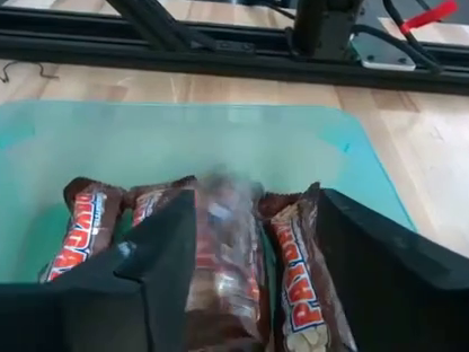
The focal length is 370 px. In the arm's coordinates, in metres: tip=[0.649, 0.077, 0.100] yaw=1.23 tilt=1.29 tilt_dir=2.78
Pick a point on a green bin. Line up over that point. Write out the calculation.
Green bin: at (9, 138)
Where the gripper would land: below the image
Offset right in the image ≈ -0.116 m
Offset up in the image ≈ 0.069 m
Image right, in the arm's axes = (cos(yaw), sin(yaw)) = (cos(1.23), sin(1.23)) = (0.334, 0.942)
Image up, in the arm's axes = (-sin(yaw), cos(yaw)) = (-0.942, 0.334)
Move = offset right · image right + offset up · image up = -0.116 · (0.334, 0.942) + 0.069 · (-0.942, 0.334) = (-0.104, -0.086) m
Goal = tip + move = (0.649, 0.077) + (-0.104, -0.086) = (0.545, -0.009) m
Distance to move = √((-0.104)² + (-0.086)²) = 0.135 m
Already lined up (within 0.02 m)? 0.135 ≥ 0.02, so no
